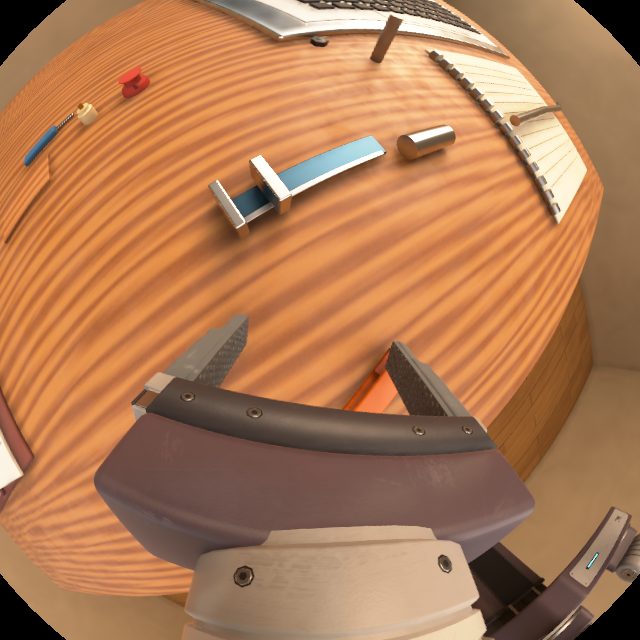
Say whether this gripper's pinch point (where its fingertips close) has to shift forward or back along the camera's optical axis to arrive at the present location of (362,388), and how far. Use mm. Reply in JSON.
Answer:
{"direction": "forward", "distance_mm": 25}

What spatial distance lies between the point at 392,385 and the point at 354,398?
0.116 ft

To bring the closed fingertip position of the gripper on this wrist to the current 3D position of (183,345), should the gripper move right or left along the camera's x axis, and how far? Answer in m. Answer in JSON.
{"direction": "left", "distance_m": 0.118}

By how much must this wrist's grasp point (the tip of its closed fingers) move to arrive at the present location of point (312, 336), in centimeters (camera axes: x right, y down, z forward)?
(-0.6, -0.3, 2.4)

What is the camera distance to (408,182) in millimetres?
224

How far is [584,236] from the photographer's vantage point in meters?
0.315

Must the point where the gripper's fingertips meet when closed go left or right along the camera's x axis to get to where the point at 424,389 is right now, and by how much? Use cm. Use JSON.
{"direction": "right", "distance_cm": 5.7}

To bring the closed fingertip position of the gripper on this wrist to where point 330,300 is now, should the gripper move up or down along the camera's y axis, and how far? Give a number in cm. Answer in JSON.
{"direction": "up", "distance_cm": 3.4}

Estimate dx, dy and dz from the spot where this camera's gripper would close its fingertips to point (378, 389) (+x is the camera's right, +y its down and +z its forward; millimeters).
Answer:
(50, 42, 15)

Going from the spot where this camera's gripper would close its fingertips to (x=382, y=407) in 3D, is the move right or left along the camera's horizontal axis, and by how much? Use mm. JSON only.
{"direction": "right", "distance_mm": 55}

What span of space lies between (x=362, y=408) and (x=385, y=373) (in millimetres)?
36

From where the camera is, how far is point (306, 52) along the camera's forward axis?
0.202 metres

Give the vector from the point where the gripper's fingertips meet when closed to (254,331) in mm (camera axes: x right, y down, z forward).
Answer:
(-55, -8, 16)

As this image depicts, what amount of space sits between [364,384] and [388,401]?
0.087 feet

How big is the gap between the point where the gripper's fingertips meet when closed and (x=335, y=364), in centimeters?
3.8

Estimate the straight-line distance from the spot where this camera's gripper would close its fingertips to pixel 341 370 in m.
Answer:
0.044

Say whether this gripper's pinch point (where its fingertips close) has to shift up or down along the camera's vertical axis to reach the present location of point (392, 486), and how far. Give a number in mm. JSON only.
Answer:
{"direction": "down", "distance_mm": 20}

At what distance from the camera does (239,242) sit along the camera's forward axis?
19.7cm

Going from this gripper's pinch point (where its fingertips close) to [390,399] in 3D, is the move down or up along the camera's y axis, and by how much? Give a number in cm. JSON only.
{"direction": "down", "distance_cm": 5.2}

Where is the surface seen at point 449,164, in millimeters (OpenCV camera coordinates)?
(162, -195, 235)
